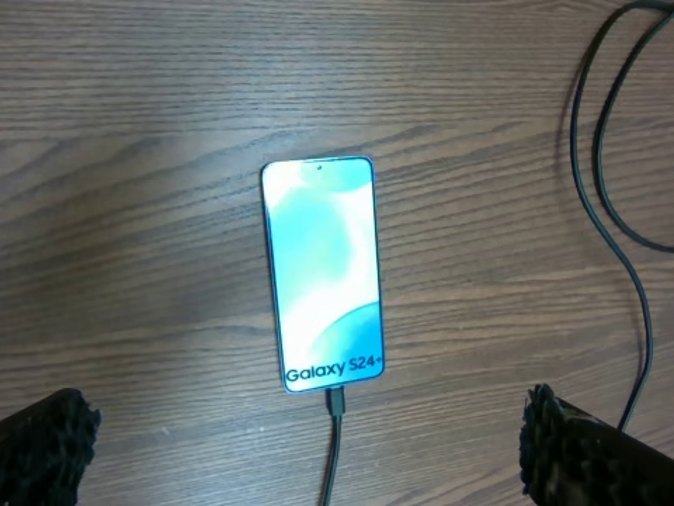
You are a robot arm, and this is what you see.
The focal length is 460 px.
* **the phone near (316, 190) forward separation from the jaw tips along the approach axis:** 0.217 m
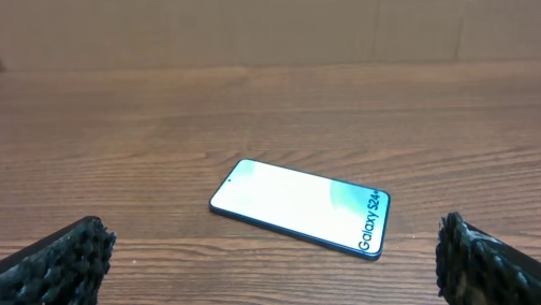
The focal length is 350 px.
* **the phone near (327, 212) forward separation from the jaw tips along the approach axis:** 0.170 m
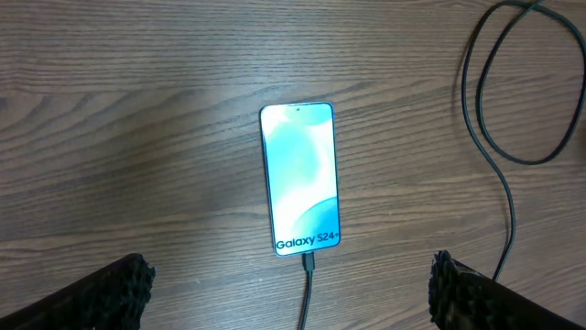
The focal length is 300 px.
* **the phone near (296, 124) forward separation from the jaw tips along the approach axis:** 0.217 m
